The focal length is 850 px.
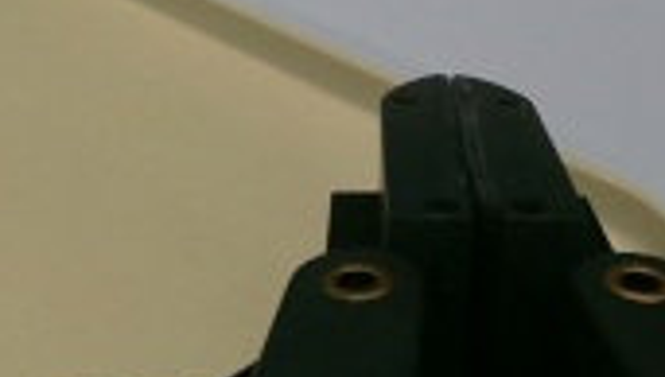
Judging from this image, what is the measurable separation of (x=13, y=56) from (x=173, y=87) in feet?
0.188

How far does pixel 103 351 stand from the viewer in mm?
218

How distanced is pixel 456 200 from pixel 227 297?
0.143m

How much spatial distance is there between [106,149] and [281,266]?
67 mm

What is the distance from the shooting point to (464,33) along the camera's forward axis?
0.888ft

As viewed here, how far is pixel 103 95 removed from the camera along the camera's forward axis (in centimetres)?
26.5

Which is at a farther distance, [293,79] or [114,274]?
[293,79]

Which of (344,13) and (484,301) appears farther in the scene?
(344,13)

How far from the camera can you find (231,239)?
232 millimetres

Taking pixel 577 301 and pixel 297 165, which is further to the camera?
pixel 297 165

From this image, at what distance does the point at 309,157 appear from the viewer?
0.244 meters

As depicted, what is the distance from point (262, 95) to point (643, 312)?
198mm

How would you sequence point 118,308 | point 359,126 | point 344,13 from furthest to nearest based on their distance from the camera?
point 344,13 → point 359,126 → point 118,308

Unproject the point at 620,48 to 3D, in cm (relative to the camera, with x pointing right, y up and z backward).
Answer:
(9.2, 4.4, -26.1)

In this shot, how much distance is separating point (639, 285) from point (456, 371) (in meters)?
0.020

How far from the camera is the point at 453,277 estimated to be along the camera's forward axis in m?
0.085

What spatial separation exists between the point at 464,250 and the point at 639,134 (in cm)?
17.7

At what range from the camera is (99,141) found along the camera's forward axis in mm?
255

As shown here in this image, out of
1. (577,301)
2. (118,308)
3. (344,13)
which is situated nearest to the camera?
(577,301)

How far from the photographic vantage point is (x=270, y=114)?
0.833 feet

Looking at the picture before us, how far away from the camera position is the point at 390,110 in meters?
0.117

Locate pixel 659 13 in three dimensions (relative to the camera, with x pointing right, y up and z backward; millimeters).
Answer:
(107, 57, -268)

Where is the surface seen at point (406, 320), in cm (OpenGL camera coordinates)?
(0.6, -1.1, -7.1)
